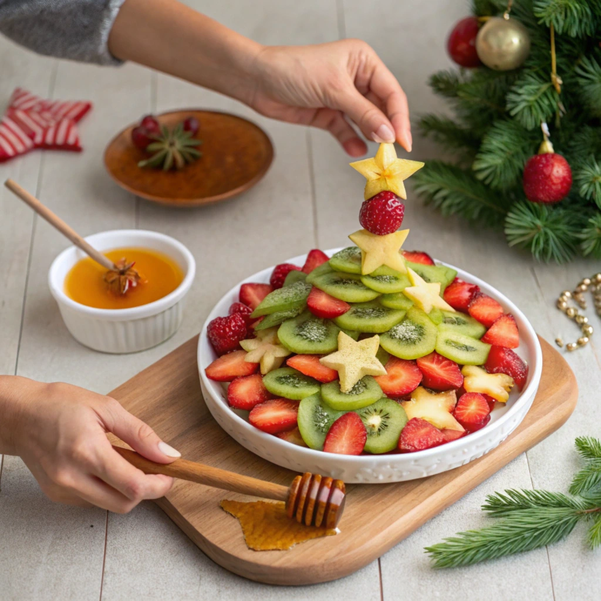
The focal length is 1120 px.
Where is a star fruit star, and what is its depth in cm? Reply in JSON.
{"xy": [385, 171], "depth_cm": 85.7}
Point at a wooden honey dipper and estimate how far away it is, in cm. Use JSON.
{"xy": [297, 496], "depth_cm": 77.5}
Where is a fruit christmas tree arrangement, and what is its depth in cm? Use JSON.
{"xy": [368, 341], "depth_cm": 84.8}
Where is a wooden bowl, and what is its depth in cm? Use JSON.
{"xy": [199, 176], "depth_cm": 116.0}
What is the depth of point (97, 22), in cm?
107.7
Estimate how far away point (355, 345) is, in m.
0.844
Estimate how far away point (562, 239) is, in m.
1.059
